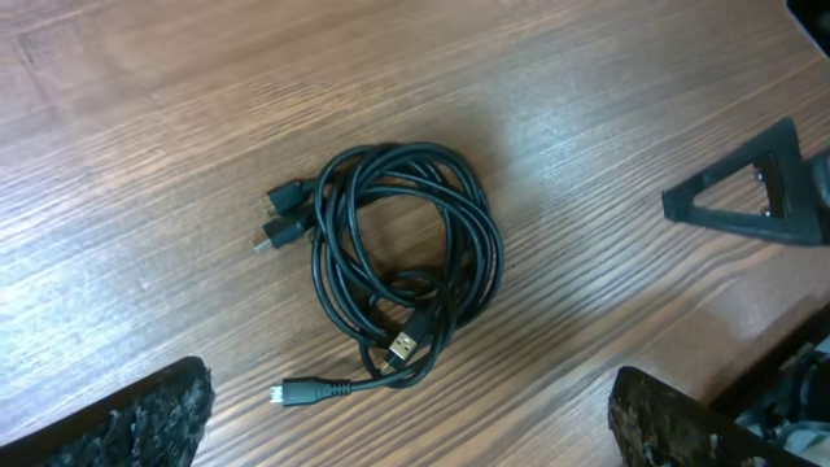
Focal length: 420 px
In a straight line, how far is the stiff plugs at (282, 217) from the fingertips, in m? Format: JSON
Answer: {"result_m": 0.182}
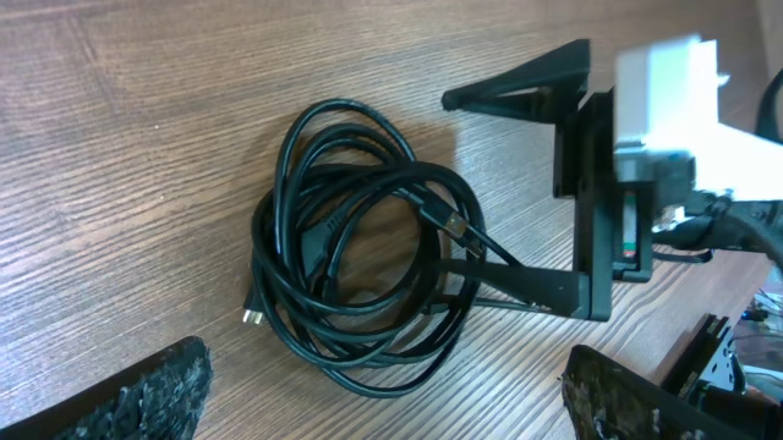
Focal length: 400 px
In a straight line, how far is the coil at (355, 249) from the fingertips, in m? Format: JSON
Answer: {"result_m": 0.144}
